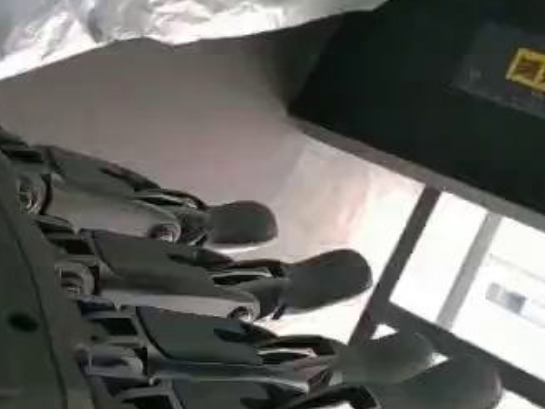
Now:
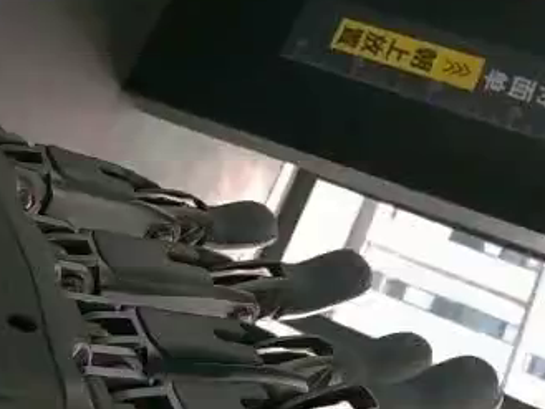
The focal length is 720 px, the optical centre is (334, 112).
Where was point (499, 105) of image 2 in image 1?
out of view
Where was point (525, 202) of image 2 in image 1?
out of view
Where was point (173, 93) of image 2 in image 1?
[337, 118]
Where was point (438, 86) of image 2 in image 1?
out of view
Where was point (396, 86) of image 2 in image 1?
out of view
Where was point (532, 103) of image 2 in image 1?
out of view
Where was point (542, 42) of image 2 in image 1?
out of view
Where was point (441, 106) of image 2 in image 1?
out of view
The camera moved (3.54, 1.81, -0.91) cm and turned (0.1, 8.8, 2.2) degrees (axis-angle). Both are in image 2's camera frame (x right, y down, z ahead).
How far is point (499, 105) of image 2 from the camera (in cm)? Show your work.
Same point in image 1: out of view, so can't triangulate
Estimated depth ~ 40.5 cm
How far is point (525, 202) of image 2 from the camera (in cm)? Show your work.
Same point in image 1: out of view, so can't triangulate
Estimated depth ~ 38.5 cm
